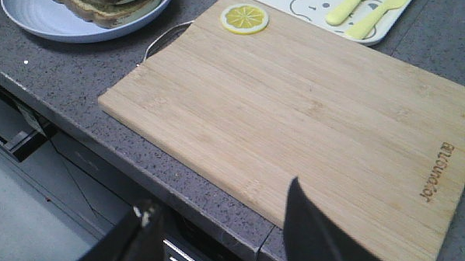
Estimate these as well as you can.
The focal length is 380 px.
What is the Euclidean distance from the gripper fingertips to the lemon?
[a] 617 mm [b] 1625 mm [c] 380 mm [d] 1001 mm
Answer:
c
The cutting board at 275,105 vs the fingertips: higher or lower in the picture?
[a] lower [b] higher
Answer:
b
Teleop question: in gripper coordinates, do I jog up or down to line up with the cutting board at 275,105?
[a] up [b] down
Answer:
b
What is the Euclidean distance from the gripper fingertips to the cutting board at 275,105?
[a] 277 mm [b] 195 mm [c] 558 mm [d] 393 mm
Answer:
a
